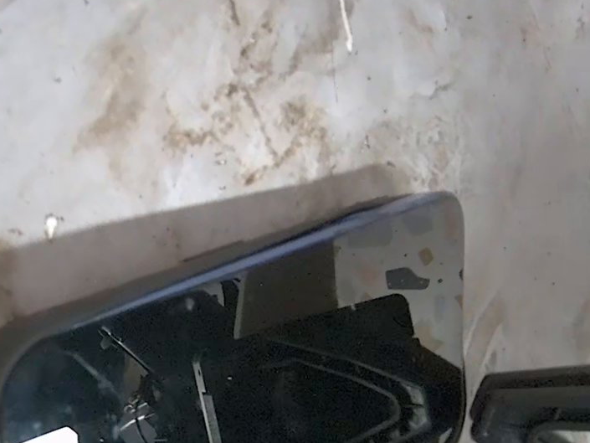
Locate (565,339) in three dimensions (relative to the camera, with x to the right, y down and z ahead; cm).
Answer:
(11.0, 5.1, 29.2)

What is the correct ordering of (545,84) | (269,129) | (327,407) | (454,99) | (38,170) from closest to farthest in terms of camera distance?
(38,170) < (327,407) < (269,129) < (454,99) < (545,84)

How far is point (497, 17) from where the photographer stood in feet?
0.852

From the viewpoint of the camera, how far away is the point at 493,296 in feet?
0.788

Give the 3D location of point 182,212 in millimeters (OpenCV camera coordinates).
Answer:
(-24, -2, 125)

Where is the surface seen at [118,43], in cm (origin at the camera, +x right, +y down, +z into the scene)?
(-3.6, -3.3, 11.8)

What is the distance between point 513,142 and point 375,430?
14.8cm

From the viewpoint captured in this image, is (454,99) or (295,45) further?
(454,99)

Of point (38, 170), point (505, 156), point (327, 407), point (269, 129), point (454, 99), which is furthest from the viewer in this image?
point (505, 156)

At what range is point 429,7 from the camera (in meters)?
0.219

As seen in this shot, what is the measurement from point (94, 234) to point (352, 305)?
0.206ft

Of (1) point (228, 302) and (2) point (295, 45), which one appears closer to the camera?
(1) point (228, 302)

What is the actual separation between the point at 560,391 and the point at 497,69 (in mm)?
119

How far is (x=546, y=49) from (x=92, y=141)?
9.06 inches

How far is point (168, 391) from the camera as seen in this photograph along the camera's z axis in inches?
3.80

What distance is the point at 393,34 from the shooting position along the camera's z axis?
20.1 centimetres

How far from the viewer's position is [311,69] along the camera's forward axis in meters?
0.167

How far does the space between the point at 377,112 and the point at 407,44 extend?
0.027 m

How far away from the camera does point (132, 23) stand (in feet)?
0.398

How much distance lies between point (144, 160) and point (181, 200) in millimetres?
12

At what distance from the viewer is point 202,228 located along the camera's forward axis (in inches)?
5.09

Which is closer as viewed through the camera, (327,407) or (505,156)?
(327,407)

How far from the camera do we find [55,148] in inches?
4.01
